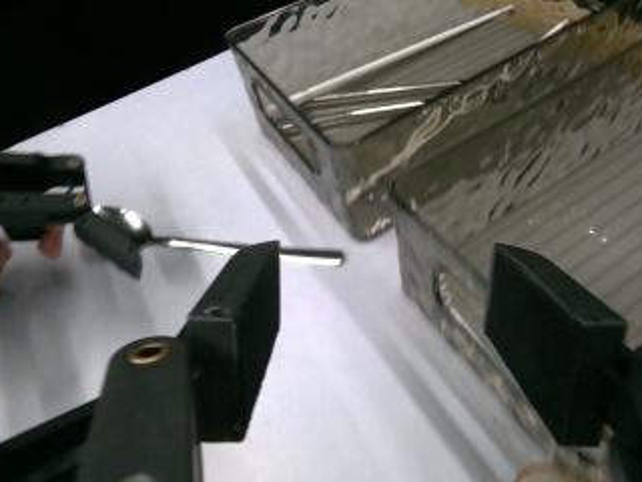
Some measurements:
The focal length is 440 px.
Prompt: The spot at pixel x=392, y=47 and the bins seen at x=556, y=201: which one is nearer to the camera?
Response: Between the spot at pixel x=392, y=47 and the bins seen at x=556, y=201, the one that comes first in depth is the bins seen at x=556, y=201.

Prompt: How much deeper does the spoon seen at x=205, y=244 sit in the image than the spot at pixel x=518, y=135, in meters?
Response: The range offset of the spoon seen at x=205, y=244 beyond the spot at pixel x=518, y=135 is 0.082 meters.

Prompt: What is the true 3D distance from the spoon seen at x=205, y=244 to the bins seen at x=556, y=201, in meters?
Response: As the crow flies, the spoon seen at x=205, y=244 to the bins seen at x=556, y=201 is 0.218 meters.

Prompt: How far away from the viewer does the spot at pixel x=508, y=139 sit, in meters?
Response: The z-distance from the camera to the spot at pixel x=508, y=139 is 0.204 meters.

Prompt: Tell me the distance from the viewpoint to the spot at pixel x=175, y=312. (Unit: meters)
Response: In camera coordinates, the spot at pixel x=175, y=312 has a depth of 0.259 meters.

